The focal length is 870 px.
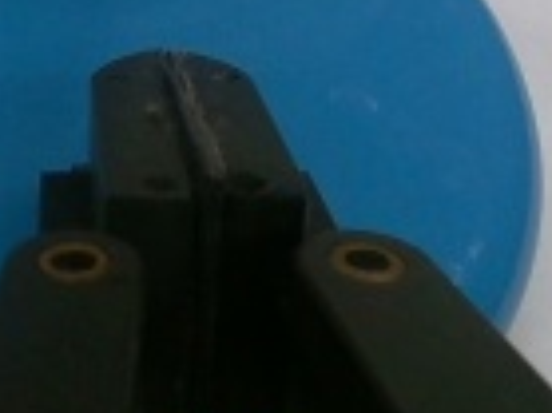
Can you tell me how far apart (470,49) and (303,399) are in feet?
0.288

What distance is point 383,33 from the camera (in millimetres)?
143

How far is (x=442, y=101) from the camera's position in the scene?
139 millimetres

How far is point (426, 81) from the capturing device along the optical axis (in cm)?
14.1

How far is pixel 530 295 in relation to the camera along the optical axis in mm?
155

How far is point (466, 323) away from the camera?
2.75 inches

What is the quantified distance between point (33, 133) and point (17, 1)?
0.025 metres

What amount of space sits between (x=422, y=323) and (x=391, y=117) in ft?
0.228

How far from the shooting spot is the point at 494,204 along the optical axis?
0.439 feet

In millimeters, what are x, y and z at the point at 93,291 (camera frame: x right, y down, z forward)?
(-15, 7, 68)

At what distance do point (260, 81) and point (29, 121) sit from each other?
0.116ft

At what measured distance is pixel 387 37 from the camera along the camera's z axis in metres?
0.143

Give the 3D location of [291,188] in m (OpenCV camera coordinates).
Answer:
(0.001, -0.002, 0.080)

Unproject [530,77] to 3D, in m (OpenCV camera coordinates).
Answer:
(0.048, -0.026, 0.181)

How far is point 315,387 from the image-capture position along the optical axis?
73 millimetres

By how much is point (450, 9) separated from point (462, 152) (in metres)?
0.029

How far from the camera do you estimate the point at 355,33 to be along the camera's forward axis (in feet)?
0.465

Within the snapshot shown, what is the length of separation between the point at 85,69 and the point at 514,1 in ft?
0.342
